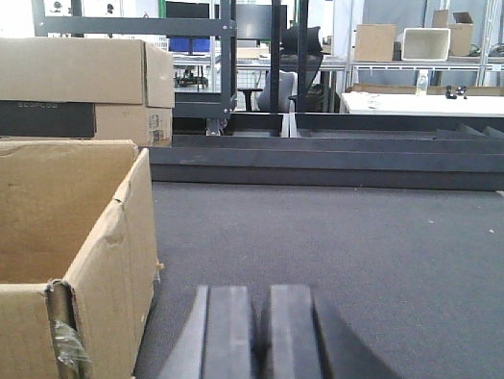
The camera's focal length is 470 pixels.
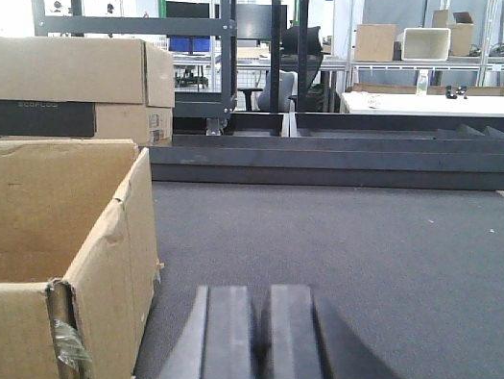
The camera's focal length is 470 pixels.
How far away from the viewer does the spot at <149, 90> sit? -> approx. 1018 millimeters
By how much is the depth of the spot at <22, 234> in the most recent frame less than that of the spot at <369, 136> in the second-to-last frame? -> 1217 millimeters
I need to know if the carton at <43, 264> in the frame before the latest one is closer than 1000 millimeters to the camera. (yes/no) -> yes
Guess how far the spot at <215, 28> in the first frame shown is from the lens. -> approx. 1599 millimeters
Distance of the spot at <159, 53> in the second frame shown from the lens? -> approx. 1079 millimeters
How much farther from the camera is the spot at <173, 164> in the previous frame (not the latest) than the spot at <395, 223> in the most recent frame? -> 177 millimeters
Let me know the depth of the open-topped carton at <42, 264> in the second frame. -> approx. 586 millimeters
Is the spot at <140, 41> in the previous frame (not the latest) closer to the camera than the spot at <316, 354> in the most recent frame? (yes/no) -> no
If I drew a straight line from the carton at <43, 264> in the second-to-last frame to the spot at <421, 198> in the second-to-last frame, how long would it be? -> approx. 689 millimeters
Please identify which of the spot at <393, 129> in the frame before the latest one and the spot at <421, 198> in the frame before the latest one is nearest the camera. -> the spot at <421, 198> in the frame before the latest one
